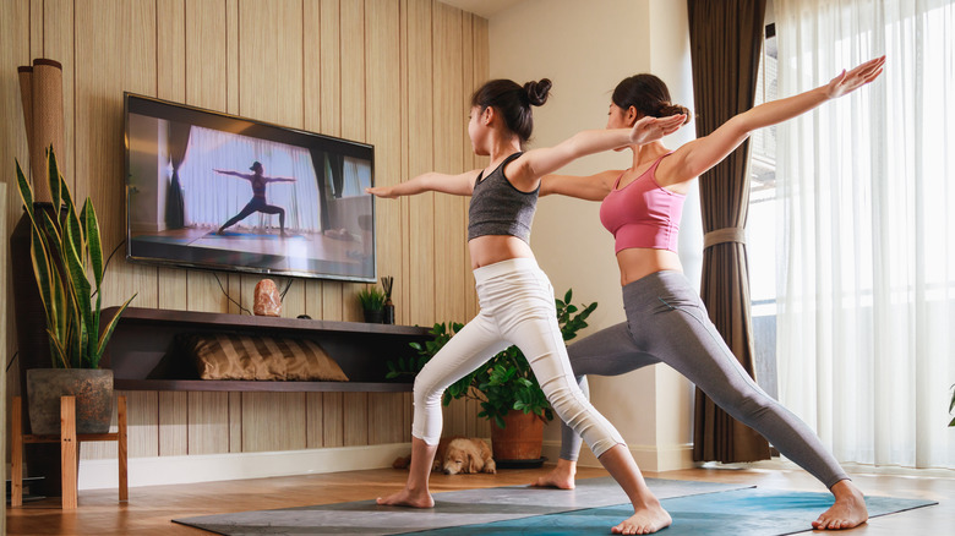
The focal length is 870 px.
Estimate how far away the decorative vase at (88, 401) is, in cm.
288.9
